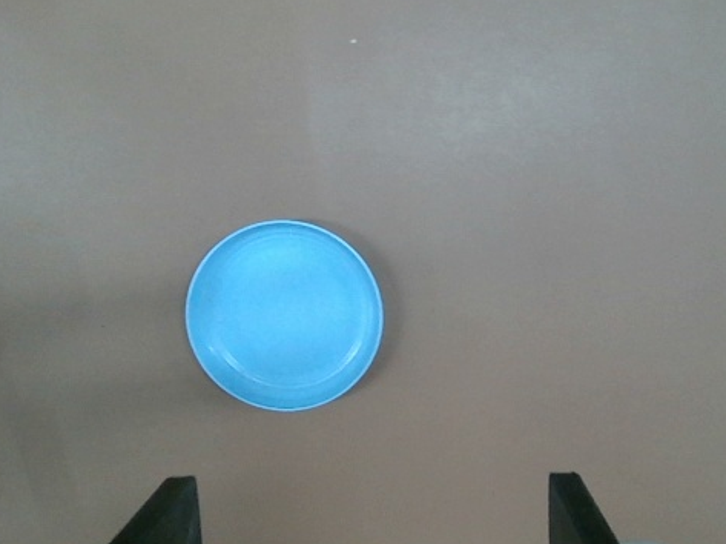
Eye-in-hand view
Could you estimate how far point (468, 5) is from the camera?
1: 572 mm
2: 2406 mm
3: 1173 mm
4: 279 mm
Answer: 1
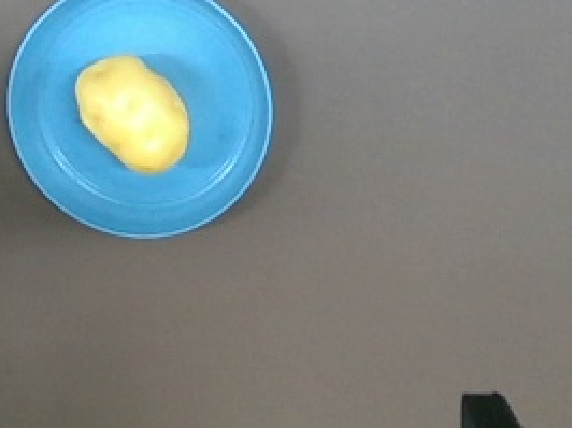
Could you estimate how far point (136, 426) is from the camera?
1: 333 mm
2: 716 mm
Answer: 2
